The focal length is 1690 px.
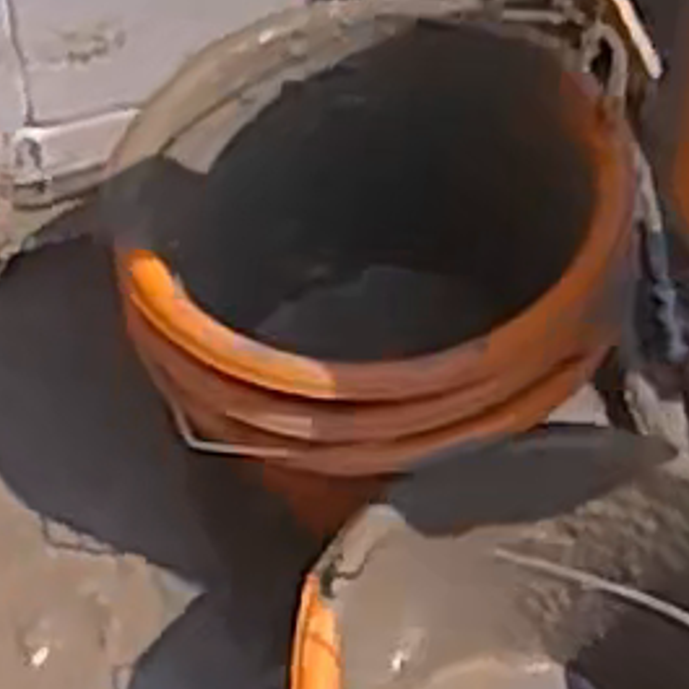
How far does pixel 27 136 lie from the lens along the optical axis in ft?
3.325

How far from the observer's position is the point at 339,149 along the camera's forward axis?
93.4cm

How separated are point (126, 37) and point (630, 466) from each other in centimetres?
39.0

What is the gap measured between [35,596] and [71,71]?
0.992 ft

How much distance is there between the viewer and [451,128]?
0.915 metres

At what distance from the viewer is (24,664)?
2.953 feet

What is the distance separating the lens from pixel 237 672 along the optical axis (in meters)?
0.892

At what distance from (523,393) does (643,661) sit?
0.180 m

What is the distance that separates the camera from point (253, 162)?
0.943 metres

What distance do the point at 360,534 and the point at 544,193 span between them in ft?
0.846

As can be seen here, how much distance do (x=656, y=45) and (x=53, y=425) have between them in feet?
1.472

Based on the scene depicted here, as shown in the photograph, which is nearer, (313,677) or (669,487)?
(313,677)

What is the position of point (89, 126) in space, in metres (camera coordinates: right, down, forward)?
(-0.153, -0.130, 1.025)

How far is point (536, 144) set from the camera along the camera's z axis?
35.86 inches

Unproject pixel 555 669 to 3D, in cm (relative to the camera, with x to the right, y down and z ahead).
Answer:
(11.6, 17.8, 91.8)

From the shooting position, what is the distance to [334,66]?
2.979 feet

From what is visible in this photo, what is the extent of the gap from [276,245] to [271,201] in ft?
0.085

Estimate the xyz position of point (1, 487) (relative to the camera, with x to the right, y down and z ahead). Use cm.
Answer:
(-19.0, 7.9, 93.5)

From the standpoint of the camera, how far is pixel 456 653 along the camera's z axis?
90.8 cm
